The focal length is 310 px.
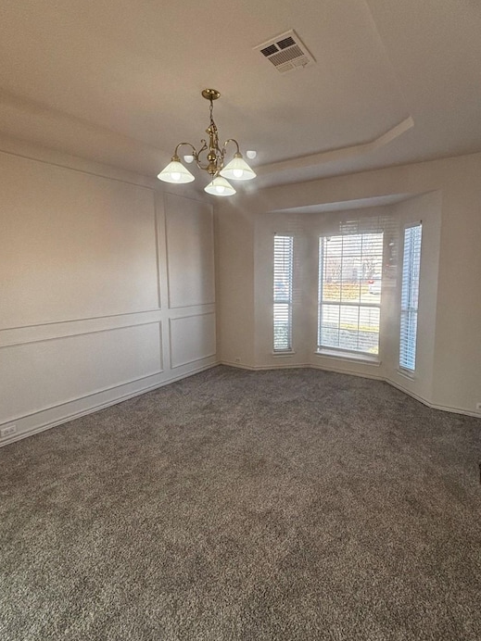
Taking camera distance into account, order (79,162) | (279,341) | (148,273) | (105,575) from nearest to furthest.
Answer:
(105,575), (79,162), (148,273), (279,341)

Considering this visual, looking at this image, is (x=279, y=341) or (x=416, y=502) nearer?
(x=416, y=502)

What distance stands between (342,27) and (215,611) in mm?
2900

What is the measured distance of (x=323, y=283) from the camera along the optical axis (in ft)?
16.0

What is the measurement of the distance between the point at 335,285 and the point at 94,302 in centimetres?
331

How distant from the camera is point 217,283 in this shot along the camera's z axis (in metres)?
5.27

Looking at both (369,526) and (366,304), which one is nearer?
(369,526)

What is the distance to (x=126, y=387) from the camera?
410cm

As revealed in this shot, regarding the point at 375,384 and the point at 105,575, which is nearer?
the point at 105,575

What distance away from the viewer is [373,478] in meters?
2.40

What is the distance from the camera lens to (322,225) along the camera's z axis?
15.4ft

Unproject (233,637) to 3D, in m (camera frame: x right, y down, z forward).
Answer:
(-0.02, 1.35, 1.42)

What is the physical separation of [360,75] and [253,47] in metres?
0.73

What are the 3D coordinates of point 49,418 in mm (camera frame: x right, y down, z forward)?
(-1947, 989, 3413)

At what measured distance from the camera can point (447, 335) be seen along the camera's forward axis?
131 inches

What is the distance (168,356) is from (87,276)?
1548mm

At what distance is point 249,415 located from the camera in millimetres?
3501

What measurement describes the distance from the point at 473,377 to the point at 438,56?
2.96 m

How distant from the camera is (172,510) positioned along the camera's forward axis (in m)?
2.18

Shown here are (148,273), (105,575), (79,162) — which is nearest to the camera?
(105,575)

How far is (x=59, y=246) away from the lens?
10.9 ft

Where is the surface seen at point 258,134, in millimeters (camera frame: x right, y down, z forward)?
(172, -1749, 2846)

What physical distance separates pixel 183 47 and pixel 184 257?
3.05 m
